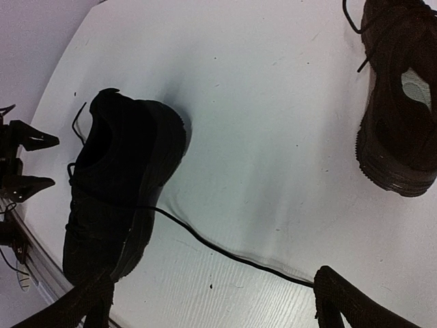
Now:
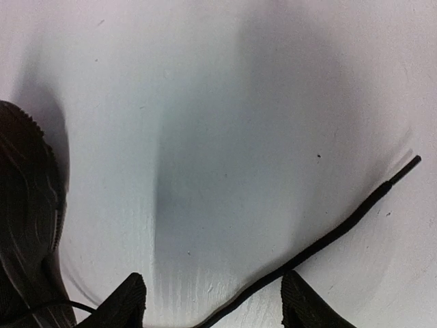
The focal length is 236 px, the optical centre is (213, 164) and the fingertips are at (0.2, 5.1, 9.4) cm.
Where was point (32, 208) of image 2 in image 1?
[168, 155]
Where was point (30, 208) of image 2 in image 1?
[168, 155]
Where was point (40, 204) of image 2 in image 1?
[172, 154]
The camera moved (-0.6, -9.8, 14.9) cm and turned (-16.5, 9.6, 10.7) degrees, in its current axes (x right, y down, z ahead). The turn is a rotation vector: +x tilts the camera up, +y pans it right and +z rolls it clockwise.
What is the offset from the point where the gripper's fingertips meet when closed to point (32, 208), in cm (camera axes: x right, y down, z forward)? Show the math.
In image 1: (168, 155)
Lens distortion: too large to triangulate
Estimated depth ≈ 10.1 cm
Right of the camera ≈ -9.9 cm
Down from the camera ≈ 2.4 cm
Offset = (right, down, depth) - fingertips = (-9.9, 2.4, 10.1) - (0.2, 5.1, 9.4) = (-10.1, -2.7, 0.7) cm
Between the fingers? no
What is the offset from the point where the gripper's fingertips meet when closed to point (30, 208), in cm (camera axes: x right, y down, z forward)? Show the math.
In image 1: (168, 155)
Lens distortion: too large to triangulate
Estimated depth ≈ 10.0 cm
Right of the camera ≈ -9.9 cm
Down from the camera ≈ 2.4 cm
Offset = (right, down, depth) - fingertips = (-9.9, 2.4, 10.0) - (0.2, 5.1, 9.4) = (-10.1, -2.7, 0.6) cm
Between the fingers? no
